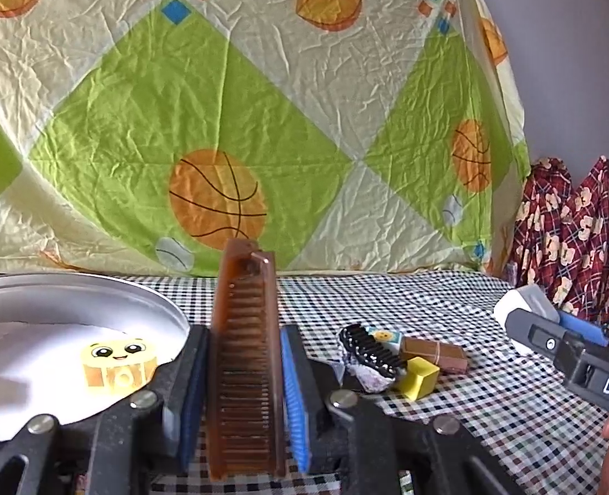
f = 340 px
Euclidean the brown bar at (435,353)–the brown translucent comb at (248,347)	26.8 cm
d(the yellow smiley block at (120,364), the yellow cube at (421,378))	23.9 cm
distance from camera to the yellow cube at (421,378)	26.4 cm
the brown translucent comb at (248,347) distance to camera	11.4 cm
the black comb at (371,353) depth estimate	27.0 cm
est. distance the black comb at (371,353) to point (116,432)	23.7 cm
